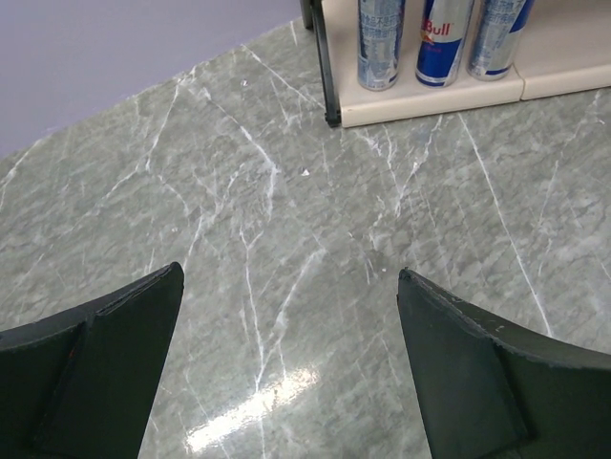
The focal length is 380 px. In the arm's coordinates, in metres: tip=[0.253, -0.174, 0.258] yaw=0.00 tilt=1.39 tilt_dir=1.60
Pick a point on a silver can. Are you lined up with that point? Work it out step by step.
Silver can: pixel (380, 16)
Where the gripper would land if it went straight down: (328, 373)
Offset right in the picture ≈ 0.070 m
Offset up in the picture ≈ 0.341 m
Picture right, in the arm's axes = (cos(yaw), sin(yaw)) = (cos(0.00), sin(0.00)) = (1.000, 0.000)
Picture up, in the arm's axes = (-sin(yaw), cos(yaw)) = (0.000, 1.000)
Move = offset right · picture right + offset up · picture up = 0.070 · (1.000, 0.000) + 0.341 · (0.000, 1.000) = (0.070, 0.341) m
Target = tip + move = (0.253, -0.174) + (0.070, 0.341) = (0.323, 0.167) m
Distance to move = √(0.070² + 0.341²) = 0.348 m
Lined up (within 0.02 m)? 0.348 ≥ 0.02, so no
